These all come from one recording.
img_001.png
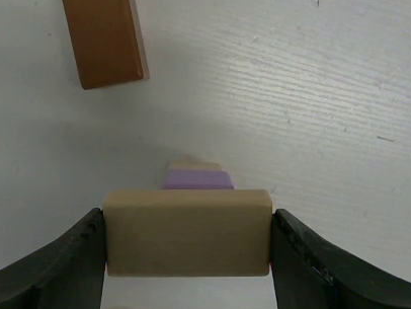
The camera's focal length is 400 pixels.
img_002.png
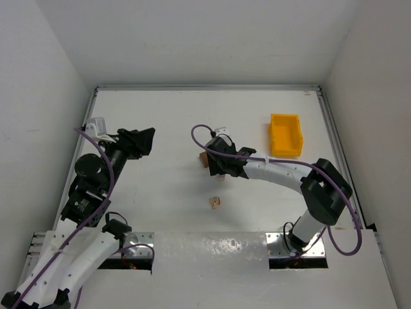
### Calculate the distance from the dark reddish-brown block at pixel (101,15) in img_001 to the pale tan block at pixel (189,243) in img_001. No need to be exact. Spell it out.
four inches

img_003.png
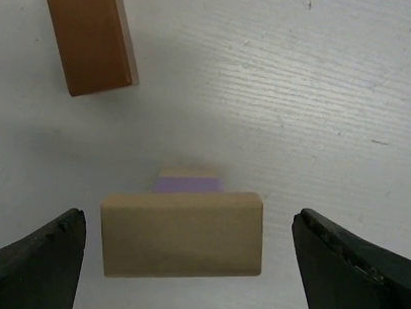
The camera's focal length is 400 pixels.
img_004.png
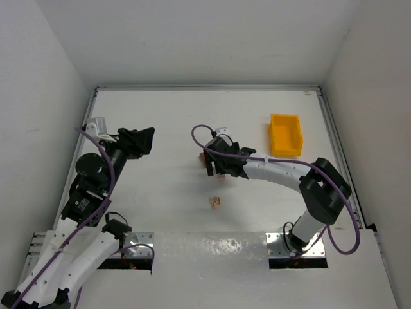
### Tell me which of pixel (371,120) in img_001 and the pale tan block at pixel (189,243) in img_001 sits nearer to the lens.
the pale tan block at pixel (189,243) in img_001

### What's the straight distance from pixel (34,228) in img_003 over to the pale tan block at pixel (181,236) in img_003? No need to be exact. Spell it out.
four inches

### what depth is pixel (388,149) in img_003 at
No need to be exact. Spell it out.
nine inches

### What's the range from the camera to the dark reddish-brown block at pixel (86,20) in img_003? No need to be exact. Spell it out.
seven inches

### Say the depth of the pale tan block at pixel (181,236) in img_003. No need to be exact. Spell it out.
six inches

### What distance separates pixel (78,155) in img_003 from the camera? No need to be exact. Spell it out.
eight inches

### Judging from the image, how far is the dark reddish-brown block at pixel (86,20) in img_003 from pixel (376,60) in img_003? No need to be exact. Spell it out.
six inches

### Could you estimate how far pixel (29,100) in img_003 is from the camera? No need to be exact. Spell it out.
eight inches

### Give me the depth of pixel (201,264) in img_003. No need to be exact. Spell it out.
six inches

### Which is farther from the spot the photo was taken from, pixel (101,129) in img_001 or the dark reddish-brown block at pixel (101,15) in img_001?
pixel (101,129) in img_001

